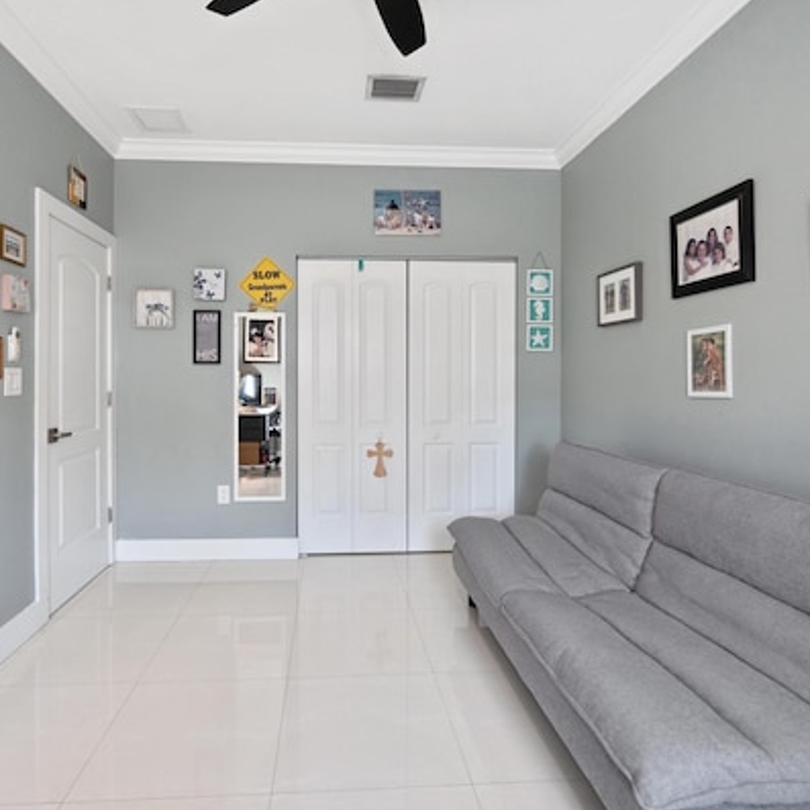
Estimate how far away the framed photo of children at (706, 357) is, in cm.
234.6
